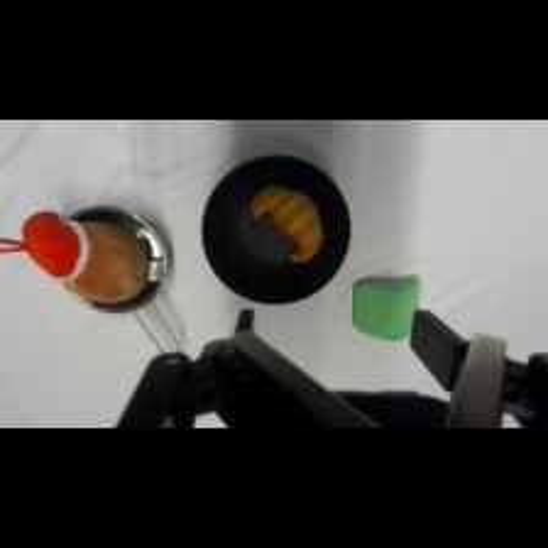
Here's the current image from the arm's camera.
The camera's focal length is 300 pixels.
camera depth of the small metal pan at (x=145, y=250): 39.3 centimeters.
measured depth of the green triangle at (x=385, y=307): 41.0 centimeters.
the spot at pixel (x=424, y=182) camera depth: 40.5 centimeters.
